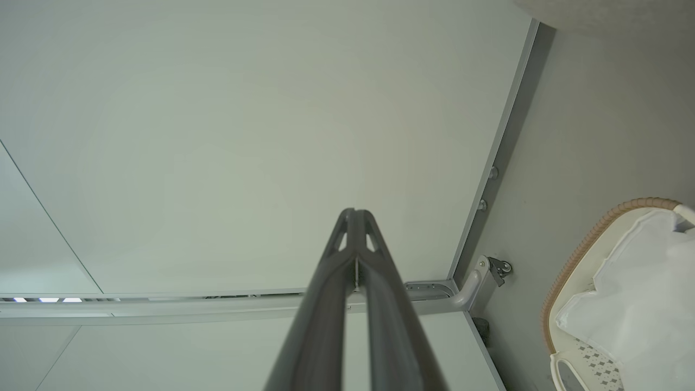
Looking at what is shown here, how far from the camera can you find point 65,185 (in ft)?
2.02

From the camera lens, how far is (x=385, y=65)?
553mm

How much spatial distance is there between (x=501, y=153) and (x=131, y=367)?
3.649ft

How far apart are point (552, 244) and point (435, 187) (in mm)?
291

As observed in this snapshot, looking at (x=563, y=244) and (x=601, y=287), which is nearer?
(x=601, y=287)

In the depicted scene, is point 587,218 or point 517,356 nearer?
point 587,218

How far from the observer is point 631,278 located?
350 millimetres

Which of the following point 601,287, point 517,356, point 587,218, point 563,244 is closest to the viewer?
point 601,287

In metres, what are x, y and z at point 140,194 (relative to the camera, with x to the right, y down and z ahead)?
(-0.517, -0.002, 0.653)

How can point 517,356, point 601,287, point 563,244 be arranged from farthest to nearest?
1. point 517,356
2. point 563,244
3. point 601,287

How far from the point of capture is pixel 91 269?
2.520ft

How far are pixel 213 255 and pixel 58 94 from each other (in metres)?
0.51

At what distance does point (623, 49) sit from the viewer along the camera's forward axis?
412mm

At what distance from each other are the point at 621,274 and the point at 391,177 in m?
0.46

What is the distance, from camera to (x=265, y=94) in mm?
567

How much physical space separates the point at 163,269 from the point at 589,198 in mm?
1089

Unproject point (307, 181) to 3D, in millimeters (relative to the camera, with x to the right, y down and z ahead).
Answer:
(-102, -37, 687)

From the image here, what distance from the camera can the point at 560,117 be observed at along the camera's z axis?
1.801ft

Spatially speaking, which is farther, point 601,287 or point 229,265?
point 229,265

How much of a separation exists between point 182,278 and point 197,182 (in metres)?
0.37

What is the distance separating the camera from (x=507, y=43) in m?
0.54

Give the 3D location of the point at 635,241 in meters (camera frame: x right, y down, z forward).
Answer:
(0.370, 0.059, 0.325)

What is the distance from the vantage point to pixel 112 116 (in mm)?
550
